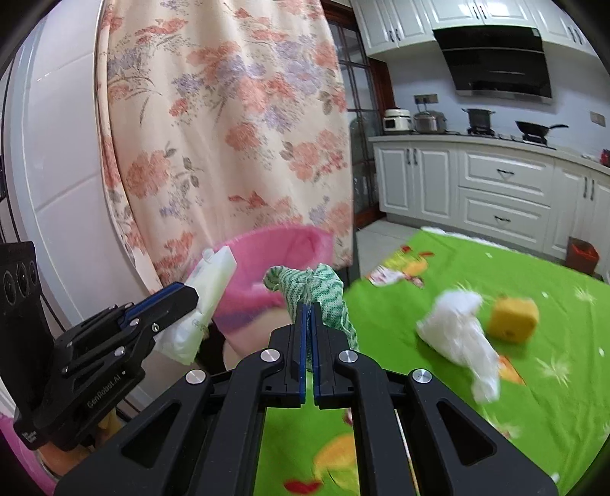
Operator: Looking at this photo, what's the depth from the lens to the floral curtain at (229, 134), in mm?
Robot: 469
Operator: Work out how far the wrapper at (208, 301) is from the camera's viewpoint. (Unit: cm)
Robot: 15.7
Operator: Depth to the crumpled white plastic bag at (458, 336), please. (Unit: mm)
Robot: 189
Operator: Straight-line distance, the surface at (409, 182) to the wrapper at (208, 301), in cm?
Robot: 190.9
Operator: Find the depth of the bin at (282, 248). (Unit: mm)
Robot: 494
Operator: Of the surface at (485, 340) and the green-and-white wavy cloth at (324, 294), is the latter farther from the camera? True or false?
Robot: false
